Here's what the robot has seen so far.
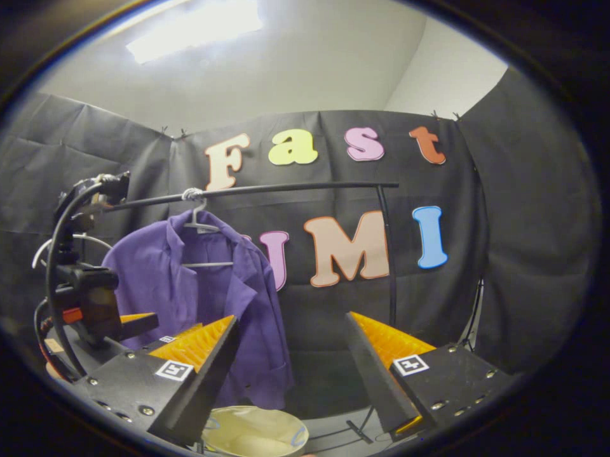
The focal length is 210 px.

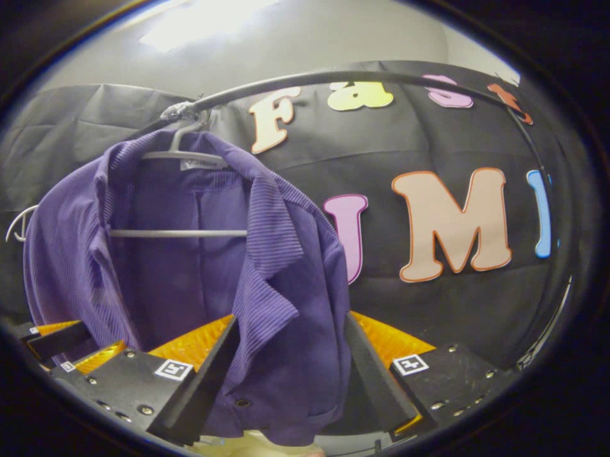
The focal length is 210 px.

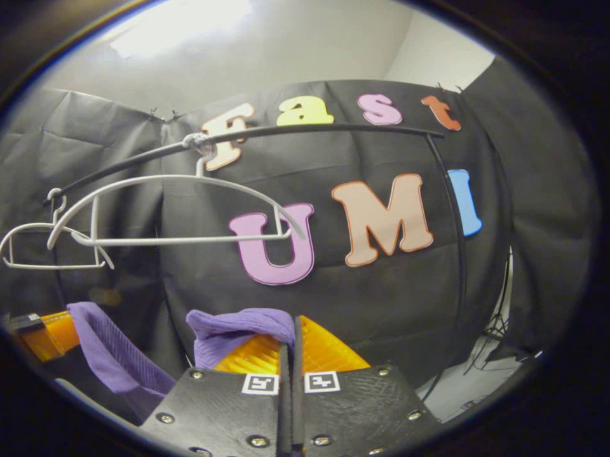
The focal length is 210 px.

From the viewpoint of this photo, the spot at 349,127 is 13 in away.
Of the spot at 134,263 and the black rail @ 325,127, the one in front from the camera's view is the black rail @ 325,127.
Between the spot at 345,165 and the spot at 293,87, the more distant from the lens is the spot at 293,87.
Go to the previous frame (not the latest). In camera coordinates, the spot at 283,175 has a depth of 25 in.
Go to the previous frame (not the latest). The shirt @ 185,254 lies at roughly 7 in from the camera.
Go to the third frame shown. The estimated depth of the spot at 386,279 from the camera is 25 in.
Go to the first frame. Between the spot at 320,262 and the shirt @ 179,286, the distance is 22 in.
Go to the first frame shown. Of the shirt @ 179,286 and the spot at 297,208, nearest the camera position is the shirt @ 179,286.
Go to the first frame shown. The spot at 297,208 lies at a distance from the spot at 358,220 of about 10 in.
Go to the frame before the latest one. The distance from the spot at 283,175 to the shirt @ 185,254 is 20 in.
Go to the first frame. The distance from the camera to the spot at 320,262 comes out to 31 in.
